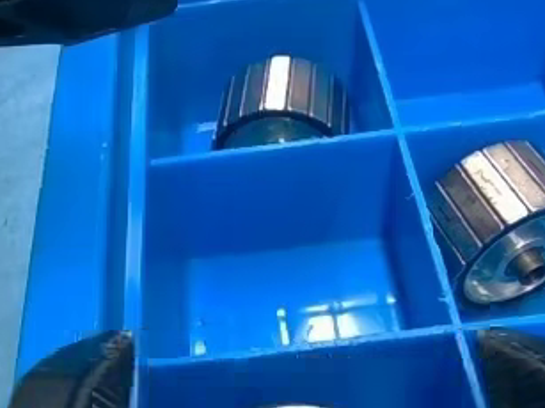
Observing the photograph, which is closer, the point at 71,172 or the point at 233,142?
the point at 71,172

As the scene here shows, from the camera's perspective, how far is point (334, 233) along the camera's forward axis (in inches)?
6.64

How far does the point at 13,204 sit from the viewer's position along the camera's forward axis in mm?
197

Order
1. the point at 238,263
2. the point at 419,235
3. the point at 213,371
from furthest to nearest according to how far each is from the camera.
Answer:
the point at 238,263, the point at 419,235, the point at 213,371

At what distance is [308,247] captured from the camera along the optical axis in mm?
171

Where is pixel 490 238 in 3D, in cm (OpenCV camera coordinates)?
(4.3, 0.7, 14.0)

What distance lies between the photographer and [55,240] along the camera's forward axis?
4.87 inches

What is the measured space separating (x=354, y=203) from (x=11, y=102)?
12.5cm

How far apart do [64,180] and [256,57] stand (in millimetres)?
74

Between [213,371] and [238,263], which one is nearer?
[213,371]

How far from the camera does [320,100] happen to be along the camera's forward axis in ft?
0.547

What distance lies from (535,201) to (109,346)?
0.089 m

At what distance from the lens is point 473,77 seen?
198mm

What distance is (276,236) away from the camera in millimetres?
168

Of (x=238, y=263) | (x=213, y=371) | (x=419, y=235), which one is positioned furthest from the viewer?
(x=238, y=263)

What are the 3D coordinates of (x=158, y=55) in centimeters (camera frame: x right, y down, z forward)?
(-3.0, -3.8, 18.4)

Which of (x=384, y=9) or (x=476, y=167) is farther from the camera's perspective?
(x=384, y=9)

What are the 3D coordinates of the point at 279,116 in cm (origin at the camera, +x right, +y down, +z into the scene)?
(0.1, -2.0, 16.2)

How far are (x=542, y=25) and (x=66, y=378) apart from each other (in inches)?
6.19

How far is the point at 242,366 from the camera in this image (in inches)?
4.65

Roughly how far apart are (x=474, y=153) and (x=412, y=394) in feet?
0.177

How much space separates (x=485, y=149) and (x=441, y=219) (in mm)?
17

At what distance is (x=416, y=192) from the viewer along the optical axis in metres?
0.146
